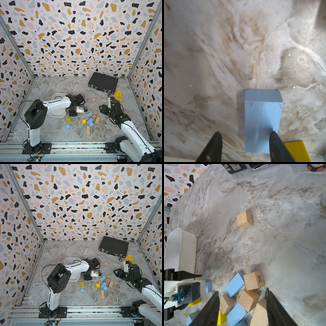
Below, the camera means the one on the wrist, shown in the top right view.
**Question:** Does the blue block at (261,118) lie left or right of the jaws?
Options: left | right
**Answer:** right

